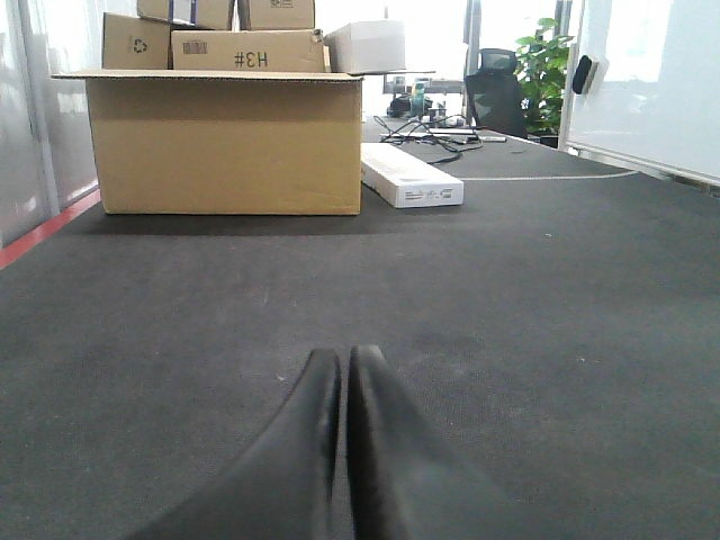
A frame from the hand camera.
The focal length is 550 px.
**Question:** Depth estimate for the point at (216, 313), please. A rough figure will do.
**Answer:** approx. 609 millimeters

**Question:** Which sits in front relative to the camera, the point at (59, 57) or the point at (93, 395)?
**Answer:** the point at (93, 395)

**Question:** Which object has the greater depth, the point at (447, 241) or the point at (36, 483)?
**Answer:** the point at (447, 241)

